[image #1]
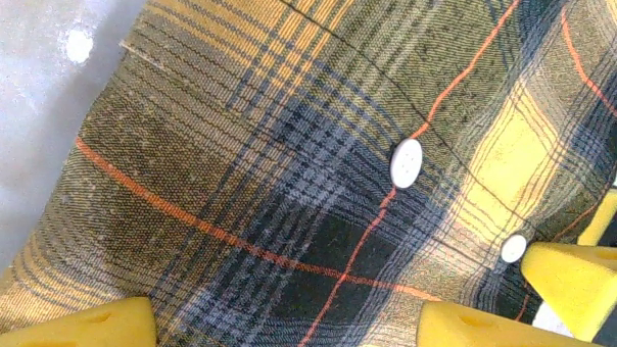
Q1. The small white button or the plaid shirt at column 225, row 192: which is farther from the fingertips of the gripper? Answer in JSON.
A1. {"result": "small white button"}

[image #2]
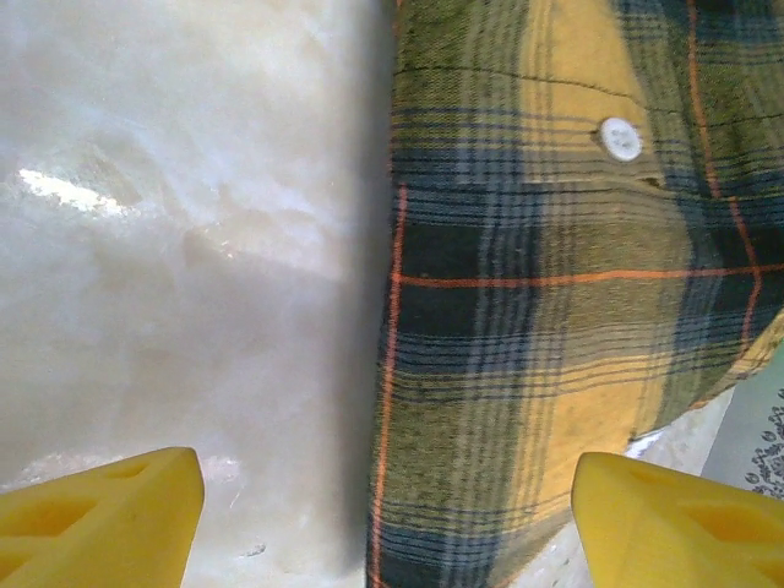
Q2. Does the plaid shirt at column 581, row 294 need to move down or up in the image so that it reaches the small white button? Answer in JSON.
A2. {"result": "up"}

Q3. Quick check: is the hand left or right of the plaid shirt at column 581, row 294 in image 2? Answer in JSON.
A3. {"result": "left"}

